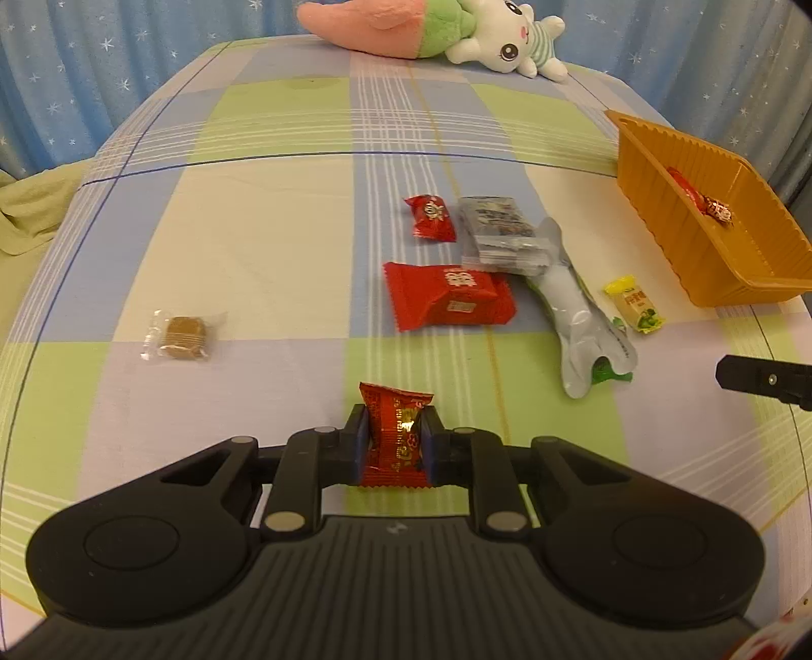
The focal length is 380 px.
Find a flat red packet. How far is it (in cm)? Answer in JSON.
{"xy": [447, 296], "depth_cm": 18.8}
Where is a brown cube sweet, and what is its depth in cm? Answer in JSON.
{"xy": [179, 332], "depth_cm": 18.0}
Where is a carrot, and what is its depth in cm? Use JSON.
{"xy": [431, 30], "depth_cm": 37.0}
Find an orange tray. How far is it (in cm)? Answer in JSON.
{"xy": [655, 203], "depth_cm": 25.4}
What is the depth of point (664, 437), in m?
0.18
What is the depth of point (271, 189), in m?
0.26
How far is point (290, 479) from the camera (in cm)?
7.5
